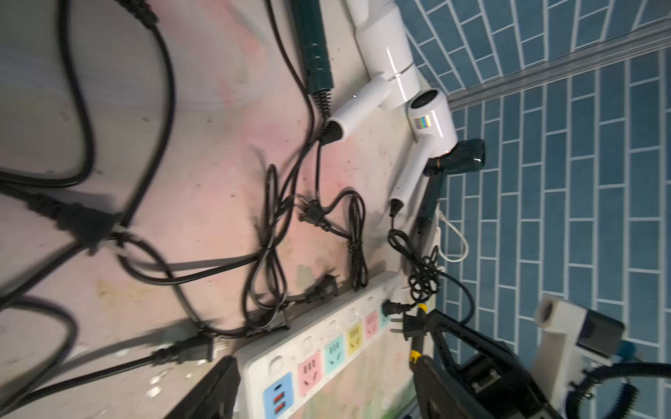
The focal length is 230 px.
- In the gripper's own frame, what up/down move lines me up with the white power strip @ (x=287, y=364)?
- 13.5 cm down
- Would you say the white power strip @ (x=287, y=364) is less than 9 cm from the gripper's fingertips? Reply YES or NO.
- NO
